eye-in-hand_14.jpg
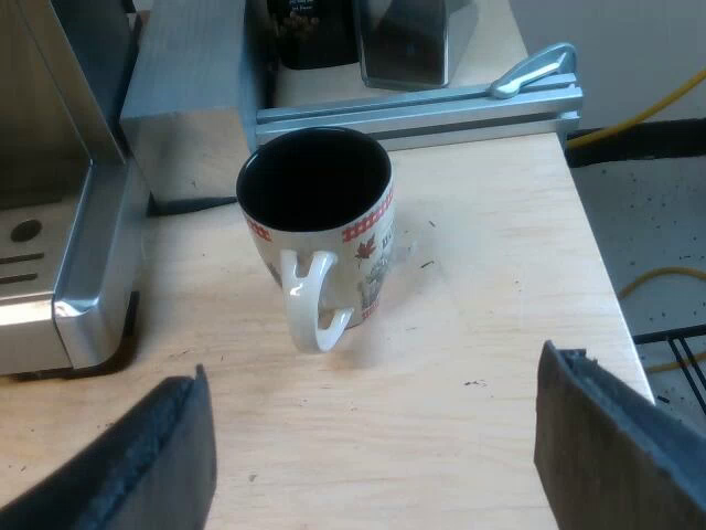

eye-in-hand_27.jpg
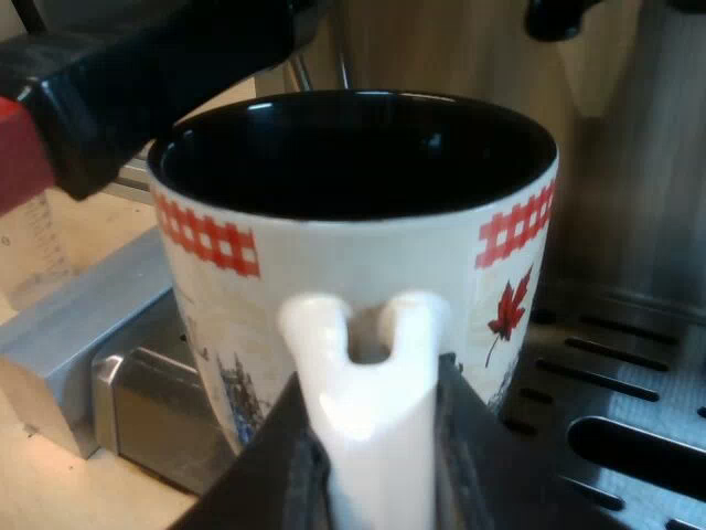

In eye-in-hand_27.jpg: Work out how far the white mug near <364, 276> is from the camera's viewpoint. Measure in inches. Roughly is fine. Around 5 inches.
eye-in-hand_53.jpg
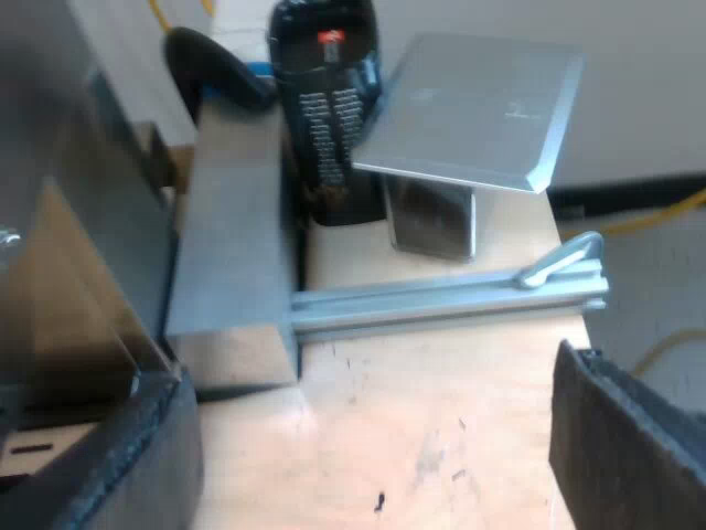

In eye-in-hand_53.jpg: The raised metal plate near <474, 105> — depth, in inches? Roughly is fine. The raised metal plate near <474, 105> sits about 21 inches away.
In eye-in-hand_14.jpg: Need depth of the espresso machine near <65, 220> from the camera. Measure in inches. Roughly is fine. 17 inches or so.
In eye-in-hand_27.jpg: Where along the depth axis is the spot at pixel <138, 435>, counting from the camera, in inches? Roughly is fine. Roughly 12 inches from the viewpoint.
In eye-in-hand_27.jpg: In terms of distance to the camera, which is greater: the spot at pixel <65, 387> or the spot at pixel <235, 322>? The spot at pixel <65, 387> sits farther back.
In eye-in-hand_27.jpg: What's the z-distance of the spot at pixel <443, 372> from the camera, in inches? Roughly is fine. Looks like 4 inches.
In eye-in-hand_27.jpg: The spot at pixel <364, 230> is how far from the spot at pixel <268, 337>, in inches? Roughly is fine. approx 1 inch
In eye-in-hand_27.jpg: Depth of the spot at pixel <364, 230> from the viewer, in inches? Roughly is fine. Looks like 4 inches.
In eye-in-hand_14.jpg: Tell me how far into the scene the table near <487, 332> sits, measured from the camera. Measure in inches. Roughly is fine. Somewhere near 16 inches.
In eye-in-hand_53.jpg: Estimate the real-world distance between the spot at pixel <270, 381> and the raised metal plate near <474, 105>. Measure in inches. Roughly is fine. My estimate is 11 inches.
